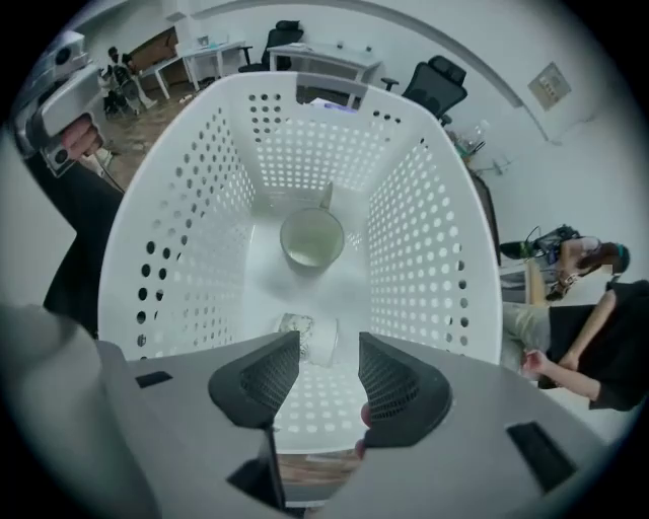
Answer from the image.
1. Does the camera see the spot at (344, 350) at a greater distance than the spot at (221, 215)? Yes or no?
yes
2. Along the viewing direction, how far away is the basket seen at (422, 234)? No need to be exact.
6 inches
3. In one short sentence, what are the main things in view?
A white perforated basket with cups in it, gripper jaws, desks, office chairs and people are in view.
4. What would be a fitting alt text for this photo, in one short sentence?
A gripper reaches toward cups in a white plastic basket in an office-like room.
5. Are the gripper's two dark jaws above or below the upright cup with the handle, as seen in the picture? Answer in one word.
Below
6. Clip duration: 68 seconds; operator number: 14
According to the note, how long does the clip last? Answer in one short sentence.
The clip lasts 68 seconds.
